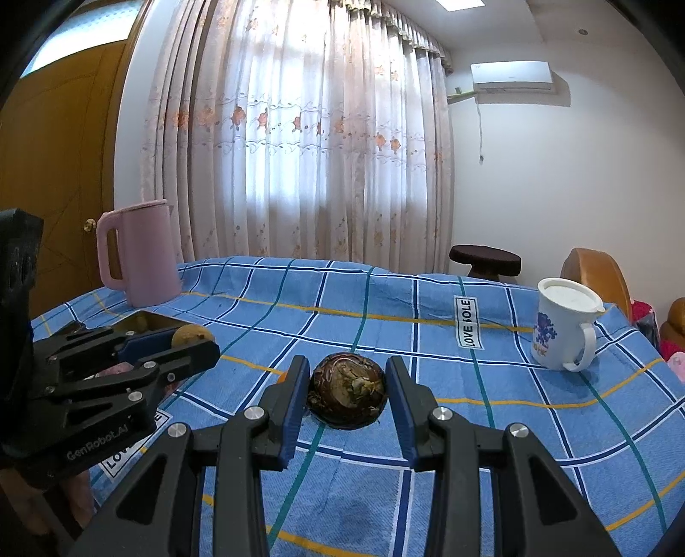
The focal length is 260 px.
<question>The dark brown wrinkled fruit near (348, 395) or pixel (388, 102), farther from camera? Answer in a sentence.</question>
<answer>Of the dark brown wrinkled fruit near (348, 395) and pixel (388, 102), the camera is farther from pixel (388, 102).</answer>
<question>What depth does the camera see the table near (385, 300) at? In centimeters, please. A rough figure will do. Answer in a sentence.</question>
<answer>Along the camera's viewing axis, the table near (385, 300) is 40 cm out.</answer>
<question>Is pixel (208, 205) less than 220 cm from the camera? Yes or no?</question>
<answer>Yes</answer>
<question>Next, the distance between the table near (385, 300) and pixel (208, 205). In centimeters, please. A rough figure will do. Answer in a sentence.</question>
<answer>Measured in 3D, the distance from the table near (385, 300) to pixel (208, 205) is 99 cm.</answer>
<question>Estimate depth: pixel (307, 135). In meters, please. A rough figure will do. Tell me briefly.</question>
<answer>The distance from the camera to pixel (307, 135) is 1.23 m.</answer>
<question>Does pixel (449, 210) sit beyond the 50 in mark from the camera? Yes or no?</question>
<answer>Yes</answer>
